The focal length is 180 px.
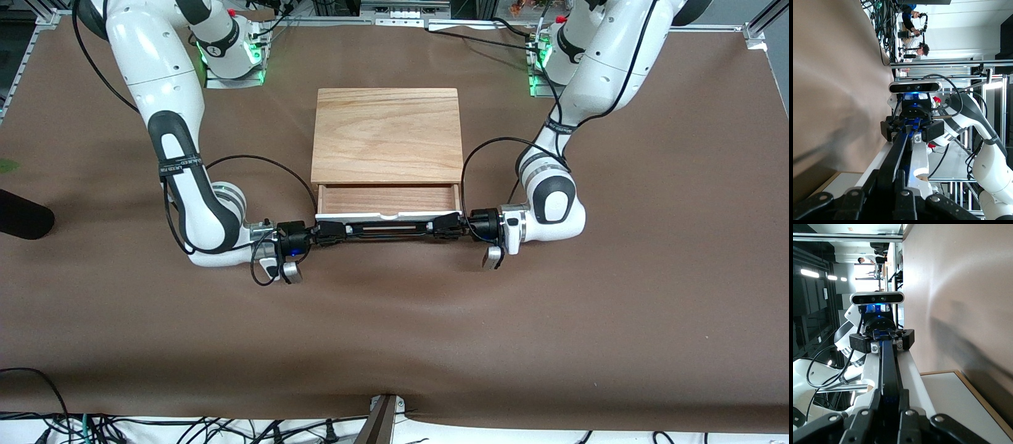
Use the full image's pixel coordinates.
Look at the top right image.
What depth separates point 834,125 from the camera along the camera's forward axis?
430mm

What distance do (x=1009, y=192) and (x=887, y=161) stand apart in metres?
0.57

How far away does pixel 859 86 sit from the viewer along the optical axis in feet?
2.05

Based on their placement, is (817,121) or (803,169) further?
(817,121)

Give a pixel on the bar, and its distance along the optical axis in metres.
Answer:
(921, 158), 0.225 metres

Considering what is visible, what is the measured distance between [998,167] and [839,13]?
0.63 meters

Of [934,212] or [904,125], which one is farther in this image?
[904,125]

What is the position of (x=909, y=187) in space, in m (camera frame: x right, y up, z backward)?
(0.006, -0.067, -0.153)

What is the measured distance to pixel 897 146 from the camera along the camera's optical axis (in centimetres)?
18.8

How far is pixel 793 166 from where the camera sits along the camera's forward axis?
0.28 m

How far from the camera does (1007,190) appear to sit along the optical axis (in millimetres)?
558

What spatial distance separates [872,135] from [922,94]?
0.49m

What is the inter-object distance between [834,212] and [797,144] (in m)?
0.23

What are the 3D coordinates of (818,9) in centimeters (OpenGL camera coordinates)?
(-17.1, 20.5, -35.5)

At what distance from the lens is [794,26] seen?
0.931ft

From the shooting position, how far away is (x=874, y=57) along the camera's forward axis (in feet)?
2.80

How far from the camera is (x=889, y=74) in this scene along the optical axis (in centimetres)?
132.2

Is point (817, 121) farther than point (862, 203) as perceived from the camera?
Yes
